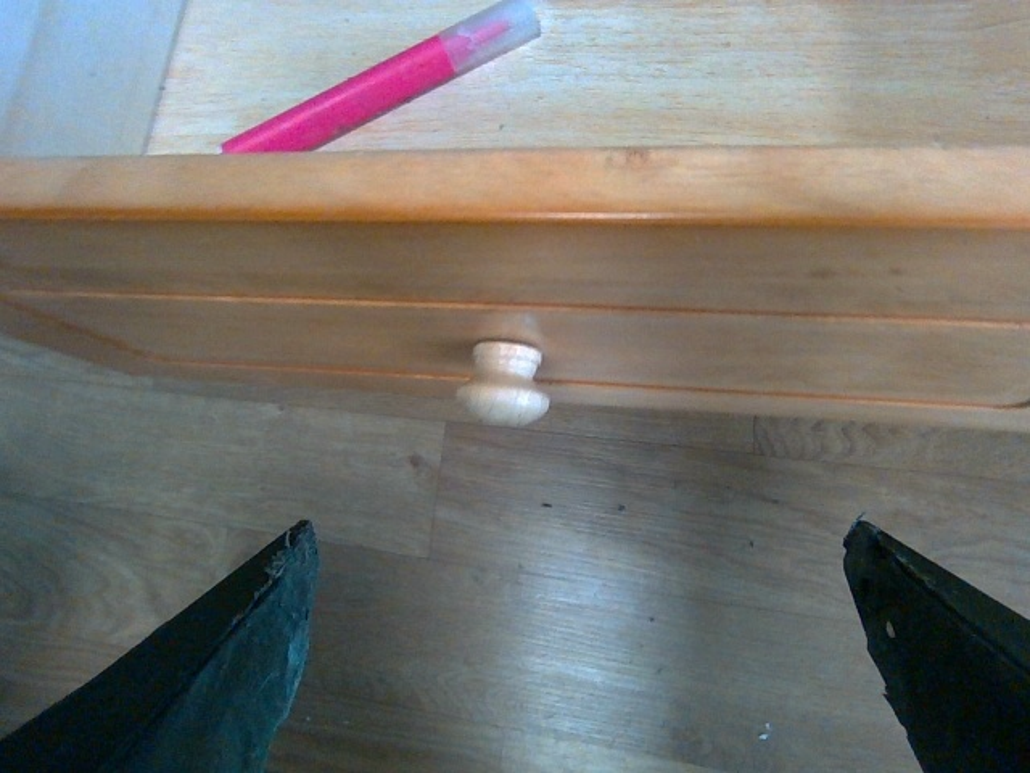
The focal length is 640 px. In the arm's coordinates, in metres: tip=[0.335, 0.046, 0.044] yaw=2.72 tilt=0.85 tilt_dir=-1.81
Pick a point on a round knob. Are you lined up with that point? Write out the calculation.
Round knob: pixel (502, 395)
Where the gripper would land if it went straight down: (629, 588)
Gap right in the picture ~ -0.022 m
Gap up in the picture ~ 0.041 m
Picture right, in the arm's axes = (cos(yaw), sin(yaw)) = (cos(2.72), sin(2.72)) = (-0.912, 0.409)
Picture up, in the arm's axes = (-sin(yaw), cos(yaw)) = (-0.409, -0.912)
Move = gap right * picture right + gap up * picture up = -0.022 * (-0.912, 0.409) + 0.041 * (-0.409, -0.912) = (0.003, -0.046) m
Target = tip + move = (0.335, 0.046) + (0.003, -0.046) = (0.338, 0.000) m
Distance to move = sqrt(0.003**2 + (-0.046)**2) = 0.046 m
Lined up (within 0.02 m)? 0.046 >= 0.02, so no
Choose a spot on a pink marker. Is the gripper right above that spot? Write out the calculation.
Pink marker: pixel (506, 24)
Where the gripper would land if it went straight down: (629, 588)
Gap right in the picture ~ -0.029 m
Gap up in the picture ~ 0.194 m
Picture right, in the arm's axes = (cos(yaw), sin(yaw)) = (cos(2.72), sin(2.72)) = (-0.912, 0.409)
Picture up, in the arm's axes = (-sin(yaw), cos(yaw)) = (-0.409, -0.912)
Move = gap right * picture right + gap up * picture up = -0.029 * (-0.912, 0.409) + 0.194 * (-0.409, -0.912) = (-0.053, -0.189) m
Target = tip + move = (0.335, 0.046) + (-0.053, -0.189) = (0.282, -0.143) m
Distance to move = sqrt((-0.053)**2 + (-0.189)**2) = 0.196 m
Lined up (within 0.02 m)? 0.196 >= 0.02, so no
